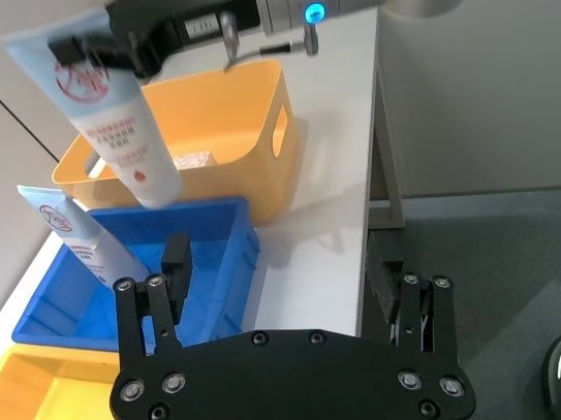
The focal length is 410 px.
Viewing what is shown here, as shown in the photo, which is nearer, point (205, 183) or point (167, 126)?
point (205, 183)

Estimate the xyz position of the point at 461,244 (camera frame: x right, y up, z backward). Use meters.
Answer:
(0.525, -0.099, -1.201)

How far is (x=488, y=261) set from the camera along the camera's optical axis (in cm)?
114.3

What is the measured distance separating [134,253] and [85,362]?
19.0 centimetres

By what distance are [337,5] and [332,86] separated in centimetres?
43.1

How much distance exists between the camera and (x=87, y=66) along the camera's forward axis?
26.8cm

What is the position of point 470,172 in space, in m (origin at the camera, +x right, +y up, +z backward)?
(0.515, 0.101, -1.116)

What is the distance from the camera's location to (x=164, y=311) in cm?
14.4

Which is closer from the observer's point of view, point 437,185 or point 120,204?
point 120,204

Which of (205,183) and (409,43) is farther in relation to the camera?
(409,43)

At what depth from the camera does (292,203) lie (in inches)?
20.93

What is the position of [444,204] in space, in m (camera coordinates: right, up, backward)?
(0.521, 0.017, -1.309)

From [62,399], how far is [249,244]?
0.855 ft

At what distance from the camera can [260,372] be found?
113 mm

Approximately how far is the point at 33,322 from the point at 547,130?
43.39 inches

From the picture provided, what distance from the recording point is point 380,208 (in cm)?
129.2

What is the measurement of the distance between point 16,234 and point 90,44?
1.478 ft

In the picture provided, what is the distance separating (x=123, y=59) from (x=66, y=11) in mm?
521

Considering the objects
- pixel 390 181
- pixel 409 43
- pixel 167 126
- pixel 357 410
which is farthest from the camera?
pixel 390 181

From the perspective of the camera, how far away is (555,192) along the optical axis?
48.75 inches

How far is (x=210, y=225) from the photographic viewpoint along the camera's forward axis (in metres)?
0.493

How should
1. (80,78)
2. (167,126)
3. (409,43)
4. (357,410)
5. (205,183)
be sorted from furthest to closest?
1. (409,43)
2. (167,126)
3. (205,183)
4. (80,78)
5. (357,410)

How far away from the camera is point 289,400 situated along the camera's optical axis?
10.7cm
